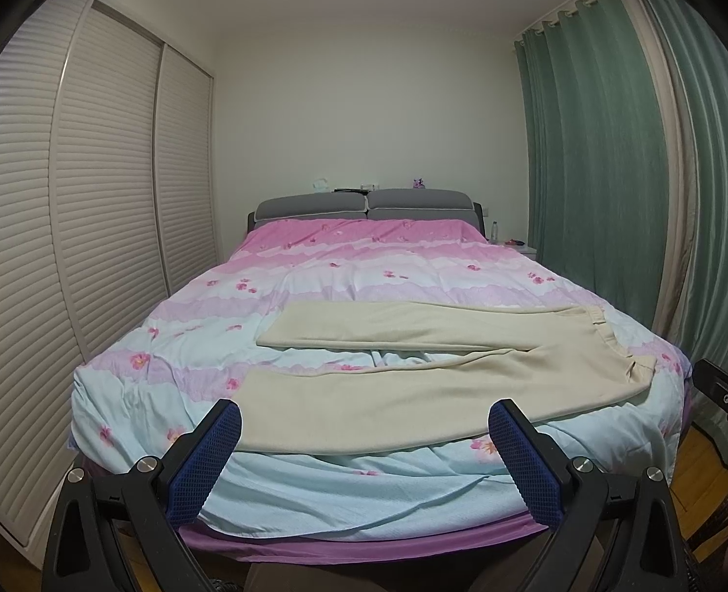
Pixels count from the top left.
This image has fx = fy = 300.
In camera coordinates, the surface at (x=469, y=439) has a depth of 0.38 m.
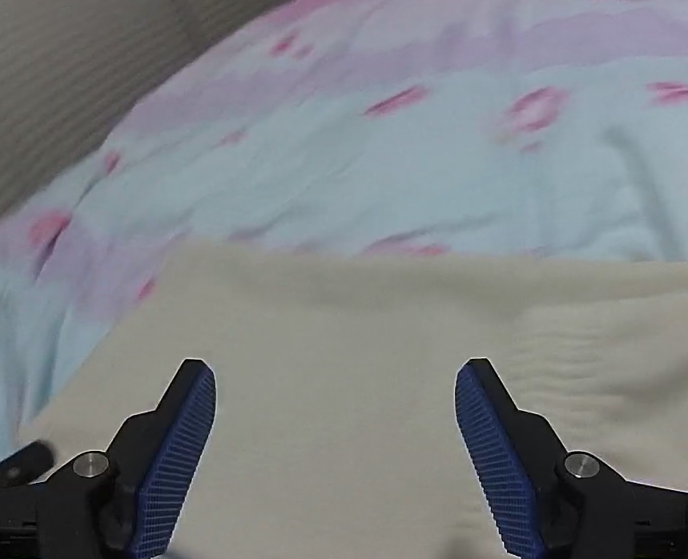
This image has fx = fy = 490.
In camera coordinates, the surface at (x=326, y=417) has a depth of 0.26 m.
